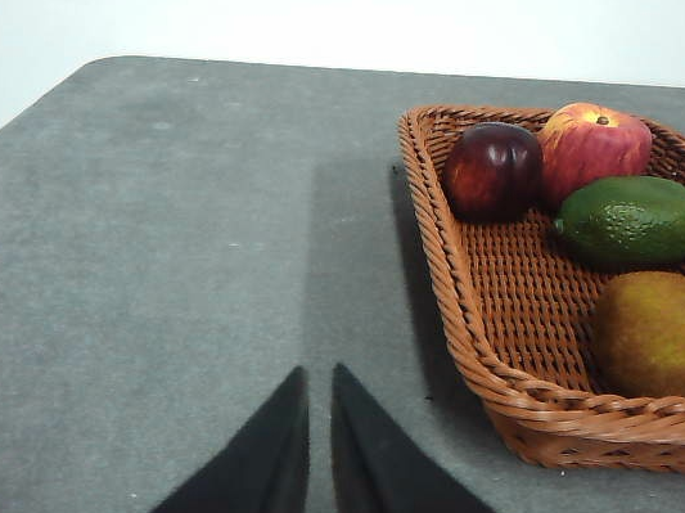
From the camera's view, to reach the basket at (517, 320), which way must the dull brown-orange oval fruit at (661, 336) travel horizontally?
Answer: left
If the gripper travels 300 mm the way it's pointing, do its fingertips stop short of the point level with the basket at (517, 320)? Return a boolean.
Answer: false
